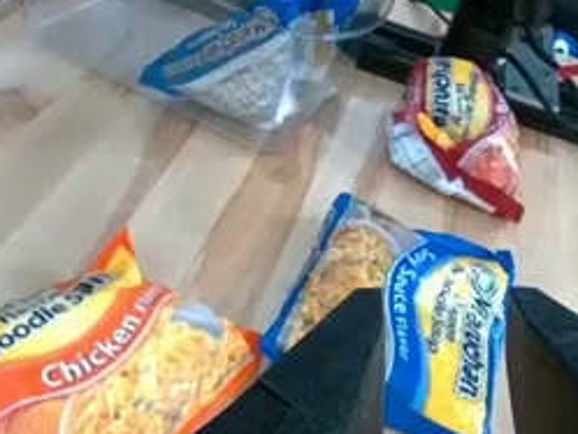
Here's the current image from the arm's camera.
Going by depth from the camera, is the surface at (295,300) the nearer one relative to the surface at (530,372)?
Answer: No
In this picture, how far from the camera is the surface at (302,91), in millimetres? A rough figure will do.
Answer: Approximately 508 mm
whether the surface at (542,161) is farther from the viewer than the surface at (121,302)
Answer: Yes
I'd like the distance from the camera to the surface at (423,330). I need it in millimetres. A rough figure will do.
Answer: Approximately 381 mm
